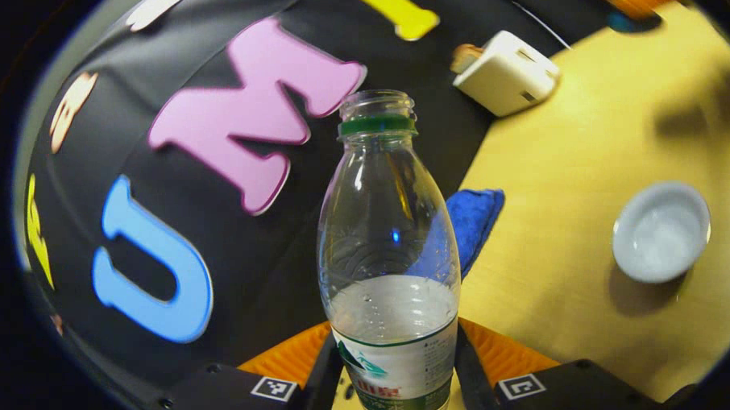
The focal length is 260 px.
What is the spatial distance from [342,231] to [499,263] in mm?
293

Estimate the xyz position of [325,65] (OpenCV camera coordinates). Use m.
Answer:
(-0.088, -0.304, 0.438)

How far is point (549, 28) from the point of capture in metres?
0.448

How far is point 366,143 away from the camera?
94 millimetres

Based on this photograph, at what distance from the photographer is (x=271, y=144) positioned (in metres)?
0.422

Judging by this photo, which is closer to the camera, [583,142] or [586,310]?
[586,310]

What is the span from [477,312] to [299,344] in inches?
9.98

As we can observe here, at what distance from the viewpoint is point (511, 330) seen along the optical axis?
20.7 cm

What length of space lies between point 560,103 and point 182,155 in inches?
28.24

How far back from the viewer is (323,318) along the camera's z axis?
0.486 m

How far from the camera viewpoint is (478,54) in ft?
1.423

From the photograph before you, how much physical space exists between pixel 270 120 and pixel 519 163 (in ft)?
1.486

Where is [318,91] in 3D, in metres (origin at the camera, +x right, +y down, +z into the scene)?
(-0.093, -0.237, 0.439)

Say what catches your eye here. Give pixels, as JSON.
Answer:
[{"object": "white teacup", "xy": [659, 231]}, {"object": "clear water bottle", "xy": [390, 231]}]

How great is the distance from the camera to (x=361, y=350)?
0.094 m

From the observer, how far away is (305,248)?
1.505ft

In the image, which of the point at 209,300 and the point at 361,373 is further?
the point at 209,300

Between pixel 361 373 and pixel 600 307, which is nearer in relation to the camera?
pixel 361 373
